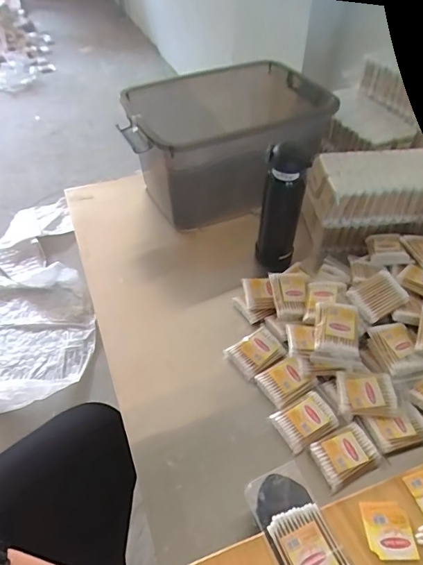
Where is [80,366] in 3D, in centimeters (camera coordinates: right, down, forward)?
(-34.5, 22.1, 109.9)

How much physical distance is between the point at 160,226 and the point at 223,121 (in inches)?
11.47

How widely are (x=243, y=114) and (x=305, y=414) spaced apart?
724 millimetres

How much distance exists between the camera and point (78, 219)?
0.81 meters

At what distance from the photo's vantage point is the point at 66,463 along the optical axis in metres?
0.58

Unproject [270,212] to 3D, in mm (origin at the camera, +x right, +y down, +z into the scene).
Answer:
(97, -116, 691)

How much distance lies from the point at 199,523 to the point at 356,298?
0.37 meters

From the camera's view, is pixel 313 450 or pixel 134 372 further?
pixel 134 372

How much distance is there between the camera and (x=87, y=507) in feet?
1.90

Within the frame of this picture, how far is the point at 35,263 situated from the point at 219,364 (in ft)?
3.06

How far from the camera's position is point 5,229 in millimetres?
1510

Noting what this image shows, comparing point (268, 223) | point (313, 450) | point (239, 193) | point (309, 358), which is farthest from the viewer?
point (239, 193)

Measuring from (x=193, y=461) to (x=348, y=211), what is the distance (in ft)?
1.51

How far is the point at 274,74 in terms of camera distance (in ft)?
3.01

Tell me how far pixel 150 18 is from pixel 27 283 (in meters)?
1.75

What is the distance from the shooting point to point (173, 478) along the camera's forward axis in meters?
0.53

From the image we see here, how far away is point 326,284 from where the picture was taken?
0.64 meters

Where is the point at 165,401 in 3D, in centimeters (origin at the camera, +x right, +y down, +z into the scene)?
(-6.3, 16.2, 57.1)

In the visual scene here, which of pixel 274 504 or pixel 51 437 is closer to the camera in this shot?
pixel 274 504

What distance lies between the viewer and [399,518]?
0.43m

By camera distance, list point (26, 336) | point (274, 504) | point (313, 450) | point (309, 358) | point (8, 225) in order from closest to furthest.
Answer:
point (274, 504), point (313, 450), point (309, 358), point (26, 336), point (8, 225)

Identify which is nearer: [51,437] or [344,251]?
[51,437]

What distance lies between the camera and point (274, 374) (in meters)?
0.59
